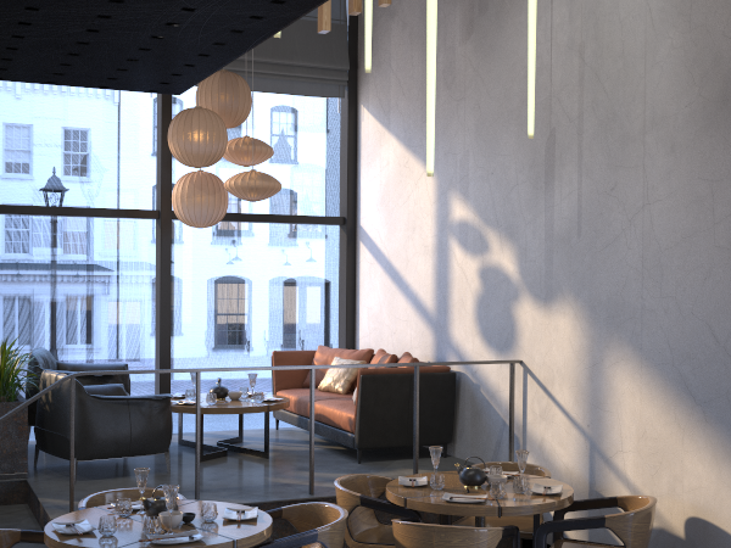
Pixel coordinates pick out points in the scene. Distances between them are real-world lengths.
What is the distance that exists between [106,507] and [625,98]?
12.7 feet

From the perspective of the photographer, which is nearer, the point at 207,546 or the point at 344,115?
the point at 207,546

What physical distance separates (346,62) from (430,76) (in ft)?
16.8

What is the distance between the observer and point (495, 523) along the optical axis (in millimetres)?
6793

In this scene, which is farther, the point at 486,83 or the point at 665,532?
the point at 486,83

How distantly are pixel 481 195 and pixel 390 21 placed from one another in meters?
2.45

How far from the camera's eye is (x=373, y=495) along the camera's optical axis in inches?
266

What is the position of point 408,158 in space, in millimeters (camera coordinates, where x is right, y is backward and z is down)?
(383, -9541, -1014)

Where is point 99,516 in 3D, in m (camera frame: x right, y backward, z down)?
(-1.34, -5.48, 1.23)

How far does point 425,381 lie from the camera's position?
8.44m

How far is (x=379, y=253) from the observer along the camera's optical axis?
33.2 ft

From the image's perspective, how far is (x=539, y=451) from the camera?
7508 millimetres

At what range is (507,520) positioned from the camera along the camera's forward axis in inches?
271

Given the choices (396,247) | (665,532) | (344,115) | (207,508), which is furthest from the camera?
(344,115)

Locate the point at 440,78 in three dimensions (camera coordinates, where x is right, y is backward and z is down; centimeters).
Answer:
(62, -899, -162)

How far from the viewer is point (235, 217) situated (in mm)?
10211

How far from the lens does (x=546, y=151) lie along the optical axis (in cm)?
748

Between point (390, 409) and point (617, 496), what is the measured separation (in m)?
2.50

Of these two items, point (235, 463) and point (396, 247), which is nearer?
point (235, 463)

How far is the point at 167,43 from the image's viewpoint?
1.56 meters

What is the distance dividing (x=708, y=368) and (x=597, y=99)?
1976 mm

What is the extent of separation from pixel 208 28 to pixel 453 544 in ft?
13.8

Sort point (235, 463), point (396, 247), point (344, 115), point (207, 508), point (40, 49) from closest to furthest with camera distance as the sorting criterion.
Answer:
point (40, 49) → point (207, 508) → point (235, 463) → point (396, 247) → point (344, 115)
